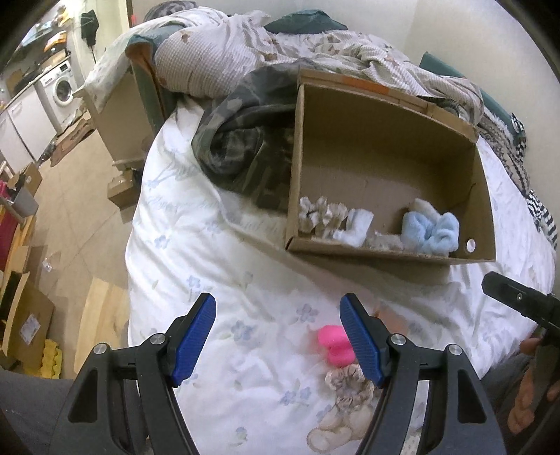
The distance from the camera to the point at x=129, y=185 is 745 mm.
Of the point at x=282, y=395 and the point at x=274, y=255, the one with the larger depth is the point at x=274, y=255.
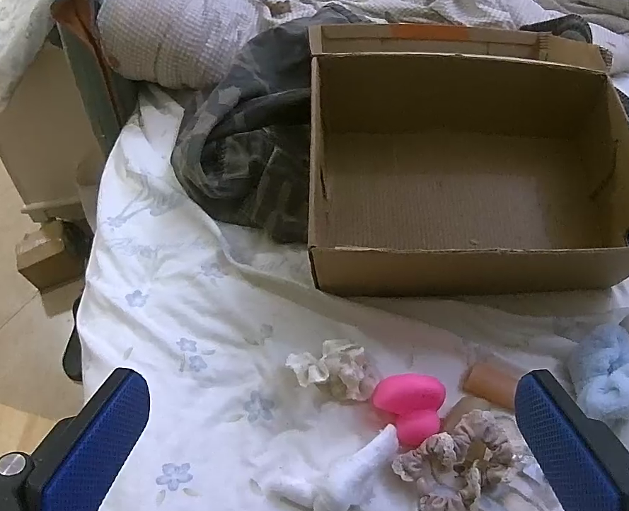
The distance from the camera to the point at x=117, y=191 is 468 mm.
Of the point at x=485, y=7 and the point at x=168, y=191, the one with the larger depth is the point at x=485, y=7.
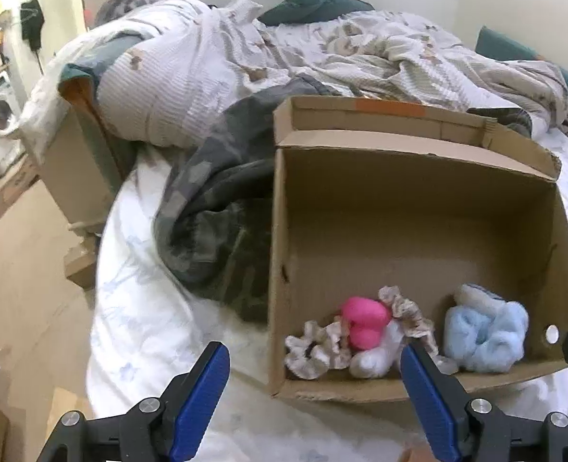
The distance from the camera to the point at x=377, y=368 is 227 mm.
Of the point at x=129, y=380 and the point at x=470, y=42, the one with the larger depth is the point at x=470, y=42.
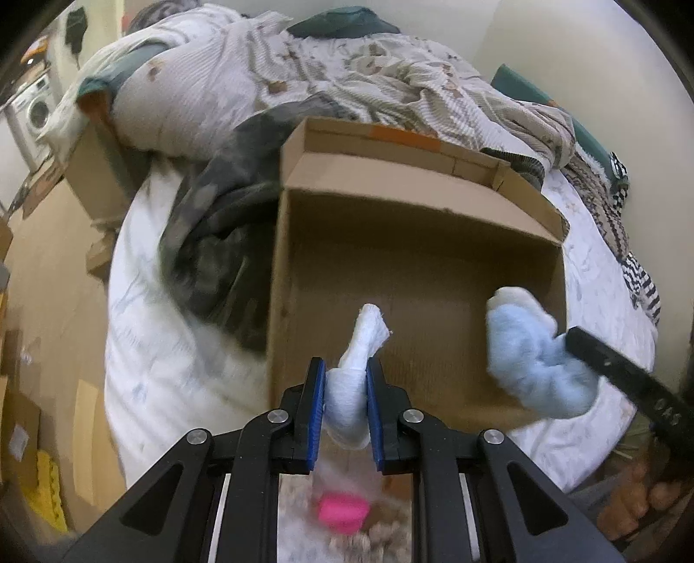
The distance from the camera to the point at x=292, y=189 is 178 mm.
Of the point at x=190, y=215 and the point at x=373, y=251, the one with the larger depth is the point at x=373, y=251.
